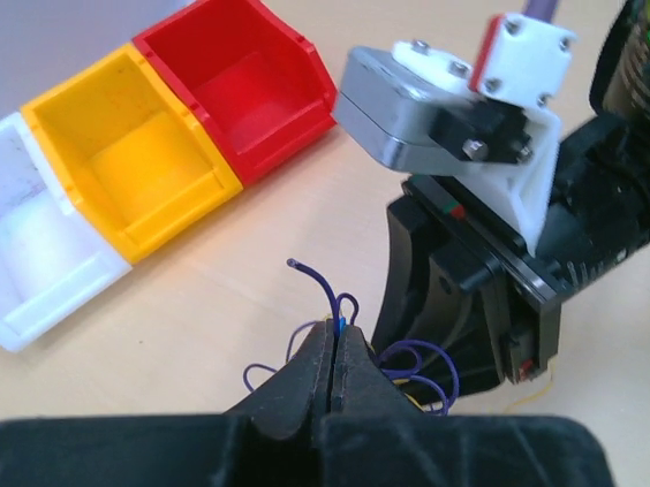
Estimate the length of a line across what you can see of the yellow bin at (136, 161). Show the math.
Actual size ~ 12.0 cm
Edges: (67, 193), (188, 109)
Apparent size = sqrt((188 - 67)**2 + (193 - 109)**2) = 147 px
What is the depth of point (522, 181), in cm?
14.5
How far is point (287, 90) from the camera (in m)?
0.473
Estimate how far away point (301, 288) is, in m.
0.396
